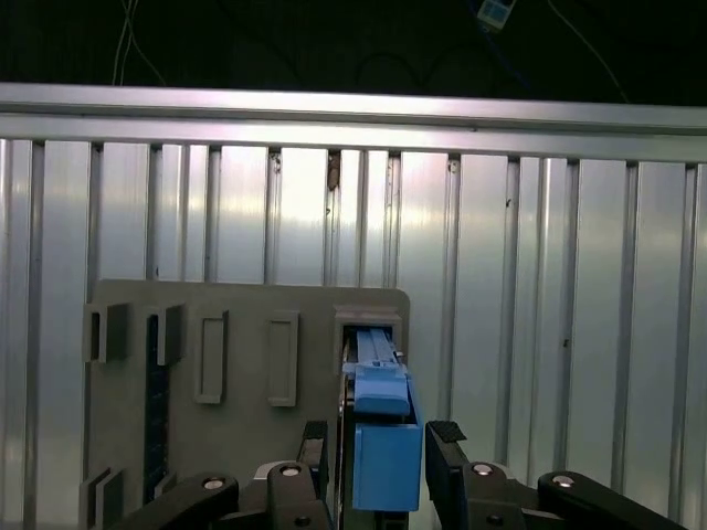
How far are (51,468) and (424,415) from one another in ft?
0.844

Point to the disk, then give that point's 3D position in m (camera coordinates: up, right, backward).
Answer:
[387,464], at (-0.059, 0.011, -0.134)

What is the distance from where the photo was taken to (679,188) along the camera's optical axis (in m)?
0.293

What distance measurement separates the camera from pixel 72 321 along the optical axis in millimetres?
295

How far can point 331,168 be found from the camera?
0.297 meters

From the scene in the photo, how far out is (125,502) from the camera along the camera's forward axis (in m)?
0.286

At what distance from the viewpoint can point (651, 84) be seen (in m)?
1.095

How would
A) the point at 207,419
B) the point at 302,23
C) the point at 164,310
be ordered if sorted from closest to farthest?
1. the point at 164,310
2. the point at 207,419
3. the point at 302,23

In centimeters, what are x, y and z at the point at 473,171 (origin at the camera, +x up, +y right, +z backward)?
(6.6, 8.2, -29.3)

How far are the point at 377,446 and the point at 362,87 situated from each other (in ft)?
3.562

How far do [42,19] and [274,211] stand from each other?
1248 mm

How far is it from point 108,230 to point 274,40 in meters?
0.970

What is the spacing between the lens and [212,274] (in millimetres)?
296

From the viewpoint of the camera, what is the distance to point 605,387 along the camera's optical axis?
295 millimetres

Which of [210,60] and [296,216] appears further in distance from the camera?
[210,60]

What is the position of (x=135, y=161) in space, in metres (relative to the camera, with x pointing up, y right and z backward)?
(0.073, -0.145, -0.294)

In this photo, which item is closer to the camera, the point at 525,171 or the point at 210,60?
the point at 525,171

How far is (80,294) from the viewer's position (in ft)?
0.968
